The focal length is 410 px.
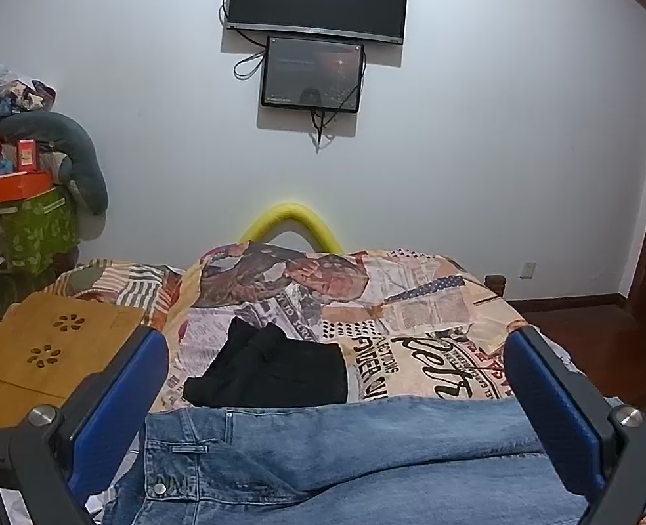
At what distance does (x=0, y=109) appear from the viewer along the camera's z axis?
1217 mm

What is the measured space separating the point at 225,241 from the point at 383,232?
713 millimetres

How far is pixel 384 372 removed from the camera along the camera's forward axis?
0.675 meters

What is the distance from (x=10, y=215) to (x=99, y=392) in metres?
1.569

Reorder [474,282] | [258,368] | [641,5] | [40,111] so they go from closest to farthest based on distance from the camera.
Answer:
1. [258,368]
2. [474,282]
3. [40,111]
4. [641,5]

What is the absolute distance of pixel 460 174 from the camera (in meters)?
1.749

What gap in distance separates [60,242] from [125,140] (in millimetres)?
529

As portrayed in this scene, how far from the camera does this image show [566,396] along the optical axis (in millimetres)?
77

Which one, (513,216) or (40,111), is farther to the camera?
(513,216)

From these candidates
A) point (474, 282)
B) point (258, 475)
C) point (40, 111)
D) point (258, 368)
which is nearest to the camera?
point (258, 475)

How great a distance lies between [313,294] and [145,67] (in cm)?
127.1

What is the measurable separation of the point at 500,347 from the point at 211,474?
24.07 inches

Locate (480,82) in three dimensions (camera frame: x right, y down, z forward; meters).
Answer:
(0.719, -0.805, 1.595)

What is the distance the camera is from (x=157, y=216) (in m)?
1.691

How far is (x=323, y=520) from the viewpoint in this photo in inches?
14.46

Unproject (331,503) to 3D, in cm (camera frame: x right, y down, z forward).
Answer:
(0.8, 27.4, 39.7)

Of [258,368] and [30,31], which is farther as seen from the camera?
[30,31]

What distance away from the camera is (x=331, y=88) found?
149.3 centimetres

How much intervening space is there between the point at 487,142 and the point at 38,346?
6.085ft

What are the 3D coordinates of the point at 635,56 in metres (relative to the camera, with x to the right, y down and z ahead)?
(1.815, -1.134, 1.572)

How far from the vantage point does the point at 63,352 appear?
2.232 ft

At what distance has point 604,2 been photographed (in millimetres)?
1452
